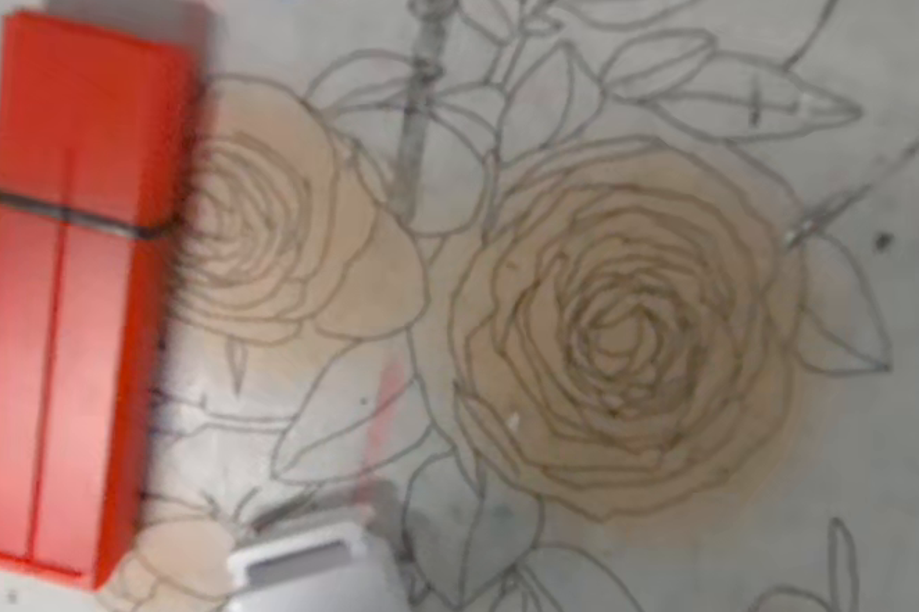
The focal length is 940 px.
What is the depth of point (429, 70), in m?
0.093
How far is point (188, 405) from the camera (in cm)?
10.3
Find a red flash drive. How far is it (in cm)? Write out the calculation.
Location: (96, 92)
Endpoints: (53, 578), (101, 29)
Size in pixels = sqrt((101 - 53)**2 + (578 - 29)**2) = 551 px
Actual size ~ 5.4 cm
Depth = focal length * actual size / size in pixels = 940 * 5.4 / 551 = 9.2 cm
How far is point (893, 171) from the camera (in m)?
0.093
